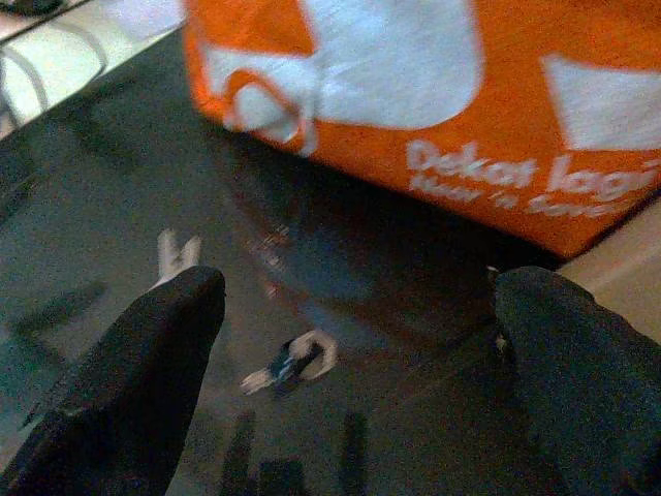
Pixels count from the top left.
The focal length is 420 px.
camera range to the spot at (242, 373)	0.20 meters
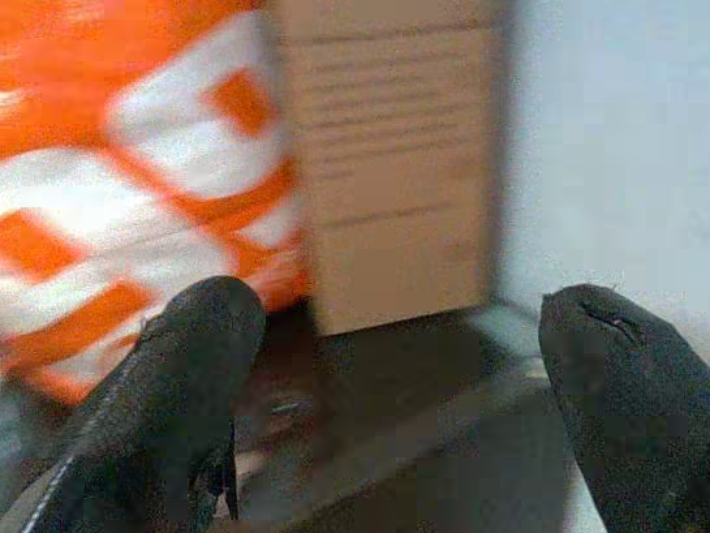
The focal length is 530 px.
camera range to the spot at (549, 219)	0.53 meters
